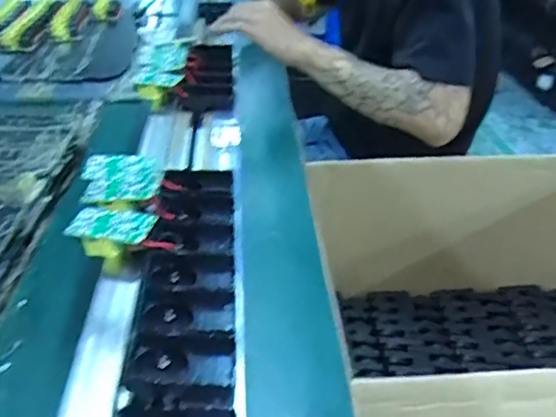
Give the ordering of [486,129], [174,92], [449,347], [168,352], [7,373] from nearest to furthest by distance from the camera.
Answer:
[168,352]
[7,373]
[174,92]
[449,347]
[486,129]

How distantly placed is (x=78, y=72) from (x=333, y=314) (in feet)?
2.264

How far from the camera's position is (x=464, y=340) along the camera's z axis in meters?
0.852

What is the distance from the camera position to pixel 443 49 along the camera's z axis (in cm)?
75.7

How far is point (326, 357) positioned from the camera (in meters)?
0.466

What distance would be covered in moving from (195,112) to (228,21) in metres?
0.213

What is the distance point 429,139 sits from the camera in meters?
0.805

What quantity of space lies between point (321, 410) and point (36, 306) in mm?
264

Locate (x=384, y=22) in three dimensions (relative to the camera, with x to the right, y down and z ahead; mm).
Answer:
(161, -281, 845)

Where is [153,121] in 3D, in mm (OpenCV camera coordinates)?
(-160, -112, 720)

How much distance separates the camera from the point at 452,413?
0.471m

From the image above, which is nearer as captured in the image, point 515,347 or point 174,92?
point 174,92

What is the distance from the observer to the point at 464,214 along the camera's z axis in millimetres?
856

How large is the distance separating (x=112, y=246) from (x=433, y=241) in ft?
1.909

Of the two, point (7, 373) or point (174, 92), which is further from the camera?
point (174, 92)

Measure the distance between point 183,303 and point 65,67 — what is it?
66.3 centimetres

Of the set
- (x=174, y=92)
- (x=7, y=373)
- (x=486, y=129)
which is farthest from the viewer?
(x=486, y=129)

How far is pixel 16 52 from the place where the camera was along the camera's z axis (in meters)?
0.996

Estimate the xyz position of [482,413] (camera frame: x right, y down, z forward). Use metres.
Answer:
(0.174, 0.175, 0.477)

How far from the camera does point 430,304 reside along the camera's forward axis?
91.6 cm

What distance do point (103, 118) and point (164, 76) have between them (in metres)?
0.144

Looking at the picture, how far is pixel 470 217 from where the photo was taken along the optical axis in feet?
2.815
